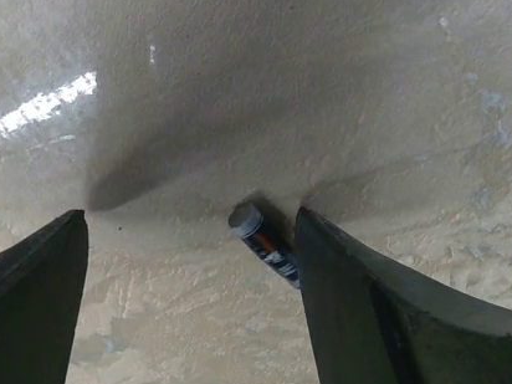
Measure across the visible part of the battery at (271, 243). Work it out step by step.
Actual size ≈ 1.0 cm
Edge pixels: (258, 257), (280, 235)
Apparent size = √((280 - 258)² + (257 - 235)²) = 31 px
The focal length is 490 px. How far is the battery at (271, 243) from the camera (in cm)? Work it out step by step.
Distance = focal length · actual size / apparent size = 490 · 1.0 / 31 = 15.8 cm
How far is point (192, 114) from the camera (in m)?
0.132
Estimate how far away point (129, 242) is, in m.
0.163
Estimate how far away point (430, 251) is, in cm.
15.3
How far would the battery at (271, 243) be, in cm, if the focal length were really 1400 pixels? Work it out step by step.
Distance = focal length · actual size / apparent size = 1400 · 1.0 / 31 = 45.2 cm
